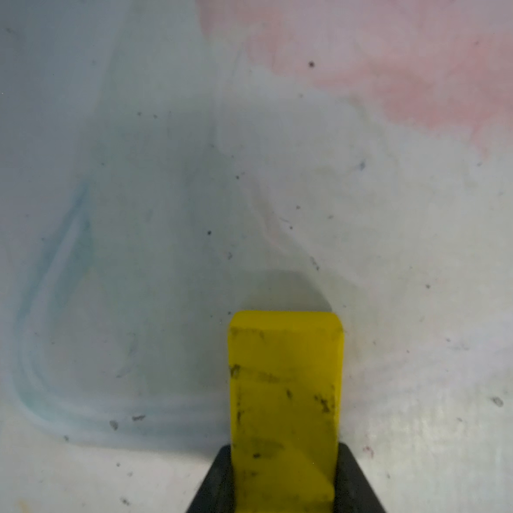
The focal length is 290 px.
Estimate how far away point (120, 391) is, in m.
0.09
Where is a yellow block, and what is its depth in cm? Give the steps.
Location: (285, 347)
Edge pixels: (231, 418), (338, 418)
Size in pixels = 338 − 231 = 107 px
Actual size ≈ 2.8 cm
Distance = focal length × actual size ÷ size in pixels = 290 × 2.8 ÷ 107 = 7.6 cm
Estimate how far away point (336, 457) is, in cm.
8.1
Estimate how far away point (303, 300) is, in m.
0.08
